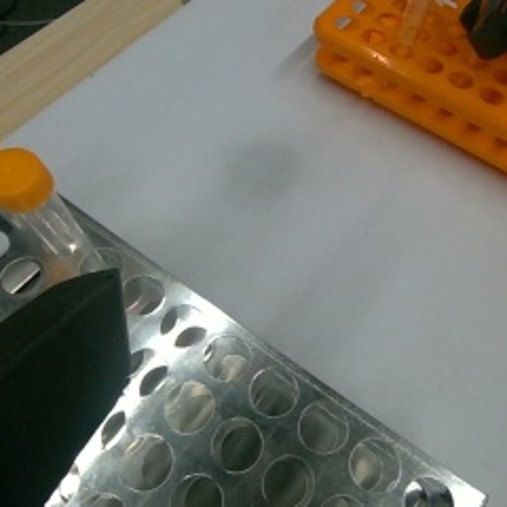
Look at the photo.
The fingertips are 15.6 cm off the work surface.
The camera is 25.8 cm above the work surface.
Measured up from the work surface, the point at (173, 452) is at 7.4 cm.
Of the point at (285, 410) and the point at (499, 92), the point at (285, 410) is higher.
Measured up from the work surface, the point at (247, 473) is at 7.4 cm.
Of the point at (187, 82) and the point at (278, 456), the point at (278, 456) is higher.
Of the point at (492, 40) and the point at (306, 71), the point at (492, 40) is higher.
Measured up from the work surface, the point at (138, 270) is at 7.3 cm.
